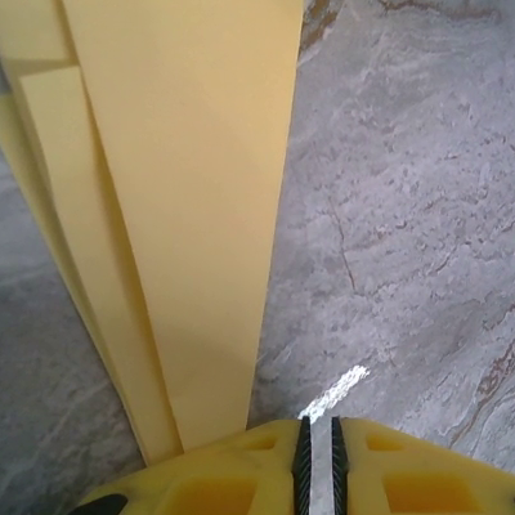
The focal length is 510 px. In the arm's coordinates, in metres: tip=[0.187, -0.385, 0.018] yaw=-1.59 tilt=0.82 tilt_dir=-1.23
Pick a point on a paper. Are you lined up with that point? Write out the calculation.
Paper: pixel (191, 178)
Where the gripper would land, going straight down: (295, 432)
Offset right in the image: about -0.021 m
Offset up in the image: about 0.050 m
Image right, in the arm's axes = (cos(yaw), sin(yaw)) = (cos(-1.59), sin(-1.59)) = (-0.019, -1.000)
Image up, in the arm's axes = (-sin(yaw), cos(yaw)) = (1.000, -0.019)
Move = offset right * image right + offset up * image up = -0.021 * (-0.019, -1.000) + 0.050 * (1.000, -0.019) = (0.050, 0.020) m
Goal = tip + move = (0.187, -0.385) + (0.050, 0.020) = (0.237, -0.365) m
Length of the move = sqrt(0.050^2 + 0.020^2) = 0.054 m
Lined up (within 0.02 m)? 0.054 >= 0.02, so no
